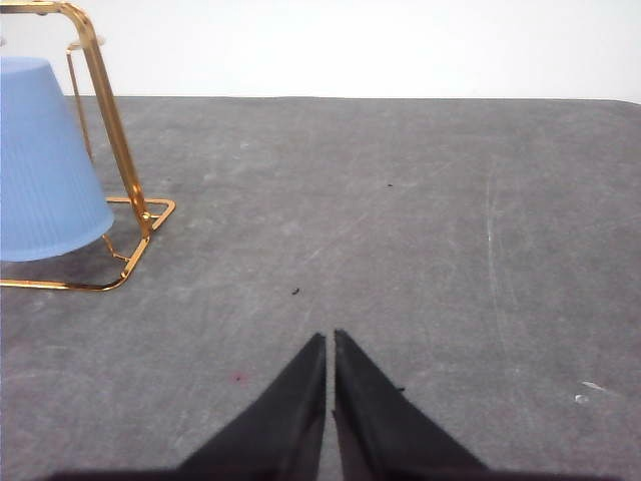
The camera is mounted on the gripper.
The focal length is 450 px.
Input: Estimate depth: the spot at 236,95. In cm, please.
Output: 69.5 cm
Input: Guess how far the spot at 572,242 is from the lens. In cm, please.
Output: 36.1 cm
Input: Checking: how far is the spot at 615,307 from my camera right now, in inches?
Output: 11.8 in
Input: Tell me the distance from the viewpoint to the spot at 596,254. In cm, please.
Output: 34.7 cm
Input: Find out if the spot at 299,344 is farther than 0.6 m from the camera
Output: no
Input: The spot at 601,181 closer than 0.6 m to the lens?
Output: yes
